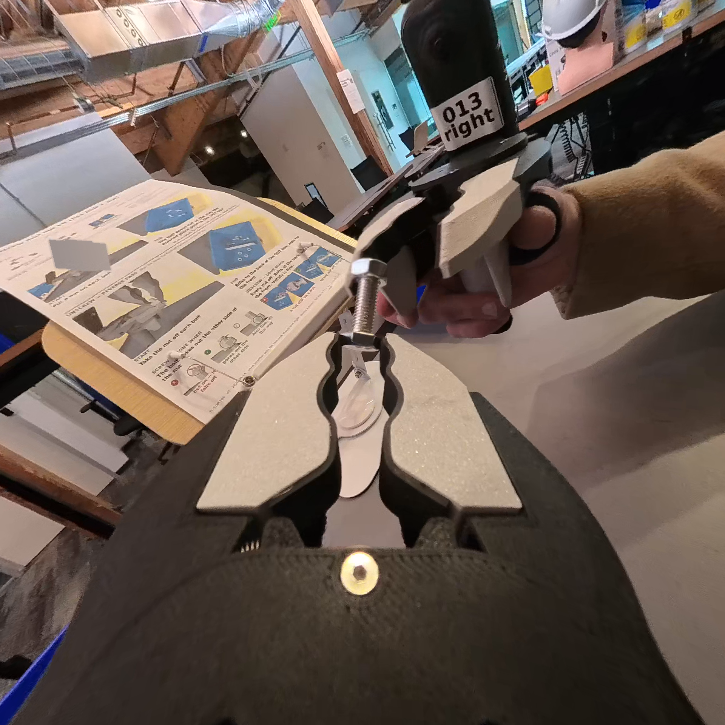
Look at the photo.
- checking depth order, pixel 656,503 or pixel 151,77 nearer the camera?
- Pixel 656,503 is closer to the camera.
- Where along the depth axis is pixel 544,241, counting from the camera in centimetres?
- The depth is 18.1 cm.
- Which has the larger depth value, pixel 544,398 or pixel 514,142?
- Pixel 544,398 is deeper.
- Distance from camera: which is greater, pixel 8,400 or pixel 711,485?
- Pixel 8,400 is farther.
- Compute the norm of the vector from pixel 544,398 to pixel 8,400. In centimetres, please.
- I'd say 170.7 cm.
